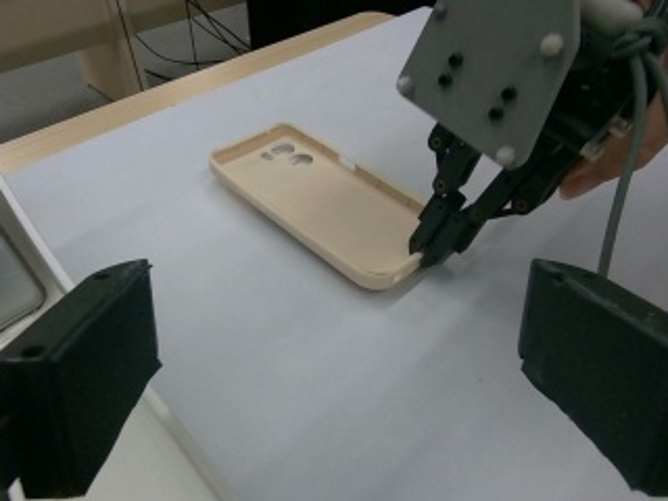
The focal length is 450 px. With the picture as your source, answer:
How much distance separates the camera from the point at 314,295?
25.8cm

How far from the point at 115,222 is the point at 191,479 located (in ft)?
0.613

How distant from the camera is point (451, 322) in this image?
0.247 metres

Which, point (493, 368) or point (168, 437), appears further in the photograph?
point (493, 368)

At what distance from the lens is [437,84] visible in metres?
0.176

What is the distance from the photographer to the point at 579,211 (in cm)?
31.8

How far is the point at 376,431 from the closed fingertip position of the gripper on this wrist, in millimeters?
116

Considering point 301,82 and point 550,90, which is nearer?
point 550,90

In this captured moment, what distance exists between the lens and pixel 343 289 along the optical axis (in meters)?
0.262

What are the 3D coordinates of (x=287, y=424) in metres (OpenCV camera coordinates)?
(-0.021, 0.078, 0.202)

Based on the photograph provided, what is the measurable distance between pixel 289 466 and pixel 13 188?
296 mm

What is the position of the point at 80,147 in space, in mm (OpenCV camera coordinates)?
(-215, -87, 367)

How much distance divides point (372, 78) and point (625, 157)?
1.057 ft

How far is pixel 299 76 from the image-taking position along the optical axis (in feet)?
1.542

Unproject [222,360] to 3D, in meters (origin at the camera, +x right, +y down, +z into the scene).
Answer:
(-0.057, 0.055, 0.225)

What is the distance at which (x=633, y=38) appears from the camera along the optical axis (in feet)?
0.540

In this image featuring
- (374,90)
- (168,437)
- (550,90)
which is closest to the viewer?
(550,90)

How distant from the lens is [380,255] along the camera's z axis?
11.01 inches

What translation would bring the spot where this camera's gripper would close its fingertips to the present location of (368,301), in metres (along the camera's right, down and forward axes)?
(0.017, 0.021, 0.142)

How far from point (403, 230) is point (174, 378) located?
0.540 ft

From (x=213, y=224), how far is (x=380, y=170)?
134mm

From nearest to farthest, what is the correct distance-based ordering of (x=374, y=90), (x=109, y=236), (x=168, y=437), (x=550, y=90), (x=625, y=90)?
(x=550, y=90) → (x=625, y=90) → (x=168, y=437) → (x=109, y=236) → (x=374, y=90)

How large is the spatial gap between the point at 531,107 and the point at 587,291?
9.5 centimetres

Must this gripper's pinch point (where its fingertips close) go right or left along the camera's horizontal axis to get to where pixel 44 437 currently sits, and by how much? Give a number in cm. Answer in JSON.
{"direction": "left", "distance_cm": 4.3}

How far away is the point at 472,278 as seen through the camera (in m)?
0.271

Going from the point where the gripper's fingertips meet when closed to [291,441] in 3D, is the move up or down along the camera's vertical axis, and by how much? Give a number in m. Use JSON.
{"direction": "down", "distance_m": 0.076}
